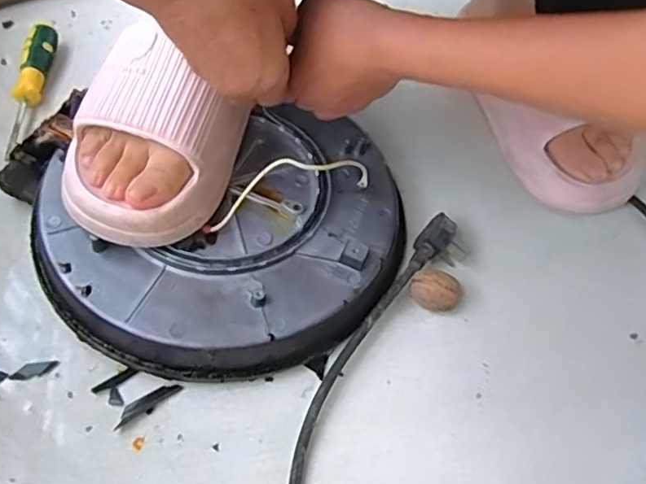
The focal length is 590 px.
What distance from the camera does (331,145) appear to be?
48.0 cm

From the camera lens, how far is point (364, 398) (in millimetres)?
392

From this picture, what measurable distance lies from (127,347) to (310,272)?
5.08 inches

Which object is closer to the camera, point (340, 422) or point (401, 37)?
point (401, 37)

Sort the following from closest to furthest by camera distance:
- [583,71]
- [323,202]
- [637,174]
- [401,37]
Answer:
[583,71]
[401,37]
[323,202]
[637,174]

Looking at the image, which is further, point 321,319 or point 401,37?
point 321,319

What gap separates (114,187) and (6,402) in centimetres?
15.5

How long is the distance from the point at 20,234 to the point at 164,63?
7.23 inches

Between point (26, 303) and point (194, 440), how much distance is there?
160 millimetres

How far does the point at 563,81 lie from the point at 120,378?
0.316 metres

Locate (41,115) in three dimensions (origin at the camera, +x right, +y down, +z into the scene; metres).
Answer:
(-0.261, -0.117, 0.529)

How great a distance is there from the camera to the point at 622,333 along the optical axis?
1.448ft

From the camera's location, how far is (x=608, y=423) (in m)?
0.395

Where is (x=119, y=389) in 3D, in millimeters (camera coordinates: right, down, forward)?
(-133, 96, 382)

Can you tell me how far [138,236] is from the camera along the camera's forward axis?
0.370 meters

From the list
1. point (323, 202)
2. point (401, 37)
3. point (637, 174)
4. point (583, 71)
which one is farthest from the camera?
point (637, 174)

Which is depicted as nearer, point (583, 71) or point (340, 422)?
point (583, 71)

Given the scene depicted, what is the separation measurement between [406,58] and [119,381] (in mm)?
271

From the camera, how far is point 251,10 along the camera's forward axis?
299mm

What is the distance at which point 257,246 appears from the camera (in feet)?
1.351

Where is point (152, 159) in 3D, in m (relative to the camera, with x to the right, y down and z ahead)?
(-0.114, -0.056, 0.385)

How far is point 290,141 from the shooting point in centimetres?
47.4

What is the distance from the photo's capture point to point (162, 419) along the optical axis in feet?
1.225
